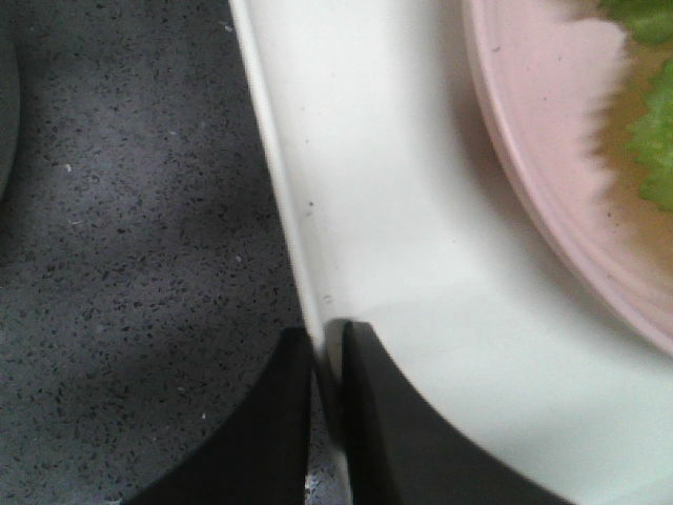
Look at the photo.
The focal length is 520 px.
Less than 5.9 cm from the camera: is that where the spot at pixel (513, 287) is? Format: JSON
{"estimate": false}
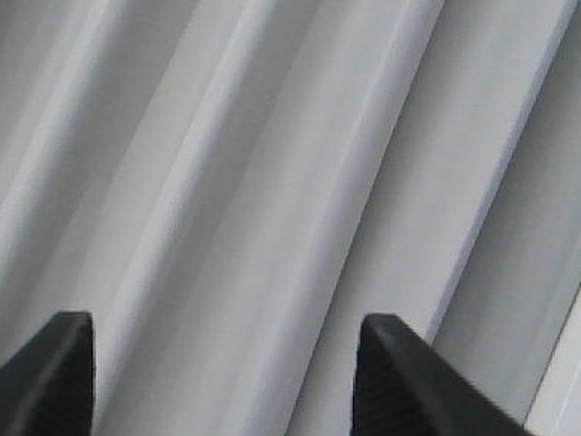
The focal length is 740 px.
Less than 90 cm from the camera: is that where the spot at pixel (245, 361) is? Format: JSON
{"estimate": true}
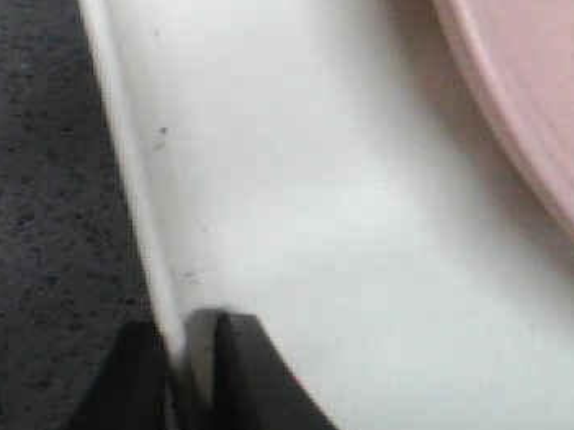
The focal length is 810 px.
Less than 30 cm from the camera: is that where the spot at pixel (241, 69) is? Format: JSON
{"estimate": true}
